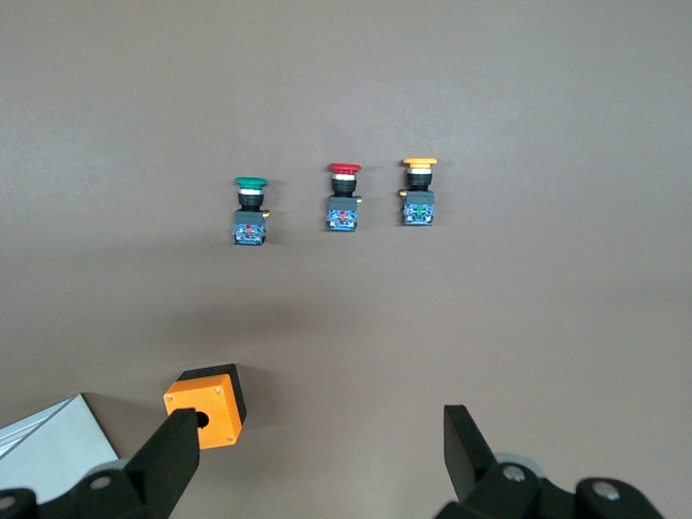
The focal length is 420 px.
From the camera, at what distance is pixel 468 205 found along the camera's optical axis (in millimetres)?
511

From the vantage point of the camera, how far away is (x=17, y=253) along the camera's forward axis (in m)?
0.516

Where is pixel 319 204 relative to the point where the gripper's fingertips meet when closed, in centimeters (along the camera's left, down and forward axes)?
(2.4, -12.8, 34.6)

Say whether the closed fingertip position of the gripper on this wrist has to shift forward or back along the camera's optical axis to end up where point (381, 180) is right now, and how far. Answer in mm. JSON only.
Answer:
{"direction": "forward", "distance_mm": 341}

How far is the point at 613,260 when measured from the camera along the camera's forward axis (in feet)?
1.727

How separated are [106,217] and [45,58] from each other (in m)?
0.188

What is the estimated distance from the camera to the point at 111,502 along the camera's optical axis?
96mm

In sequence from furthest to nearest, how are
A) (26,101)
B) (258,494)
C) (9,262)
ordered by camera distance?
(258,494)
(9,262)
(26,101)

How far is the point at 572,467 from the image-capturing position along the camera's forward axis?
0.583 m

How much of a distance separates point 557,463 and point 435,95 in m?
0.522

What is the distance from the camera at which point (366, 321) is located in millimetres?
539

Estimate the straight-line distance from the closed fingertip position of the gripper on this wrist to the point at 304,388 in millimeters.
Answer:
409

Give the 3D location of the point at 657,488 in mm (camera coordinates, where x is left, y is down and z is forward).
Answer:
(-439, 322, 590)

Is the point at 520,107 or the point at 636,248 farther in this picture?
the point at 636,248

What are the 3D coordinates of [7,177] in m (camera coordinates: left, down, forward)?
(0.411, -0.100, 0.498)

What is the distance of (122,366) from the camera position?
54.5cm

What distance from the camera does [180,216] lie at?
1.678 feet

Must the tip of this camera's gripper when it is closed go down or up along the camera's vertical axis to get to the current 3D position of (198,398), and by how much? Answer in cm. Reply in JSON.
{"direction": "down", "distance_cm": 10.1}

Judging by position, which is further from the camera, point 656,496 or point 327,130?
point 656,496

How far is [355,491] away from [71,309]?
451 mm

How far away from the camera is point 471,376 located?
1.819 feet

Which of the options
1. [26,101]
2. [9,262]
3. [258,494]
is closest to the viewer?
[26,101]

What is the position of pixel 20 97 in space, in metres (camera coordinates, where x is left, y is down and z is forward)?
(0.381, -0.190, 0.482)

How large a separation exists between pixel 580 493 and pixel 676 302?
576mm

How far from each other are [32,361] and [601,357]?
750mm

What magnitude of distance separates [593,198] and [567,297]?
12.8 cm
